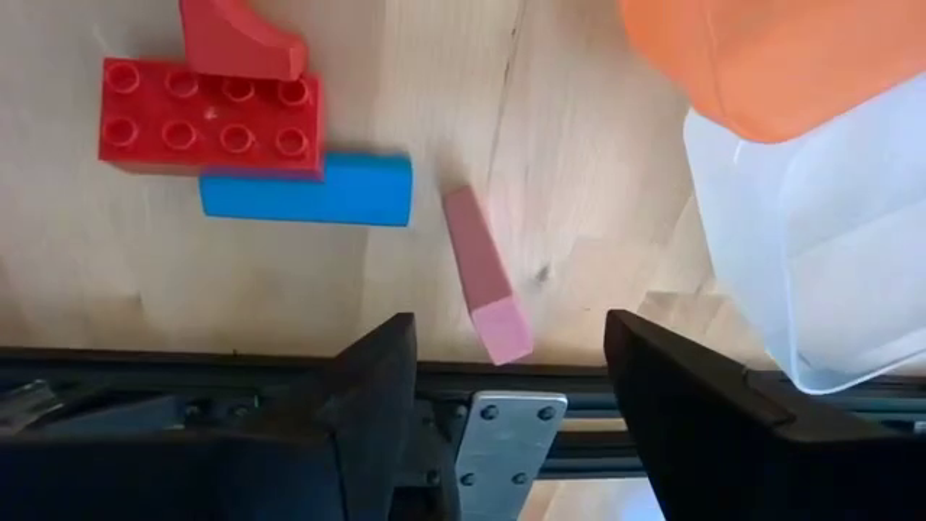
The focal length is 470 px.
Taking horizontal pixel position as a number rising toward the right, does the blue bar near (308, 188) score higher than the pink bar near (485, 275)?
No
Which way should the gripper drift, right or left, to bump into the blue bar near (308, 188)?
Left
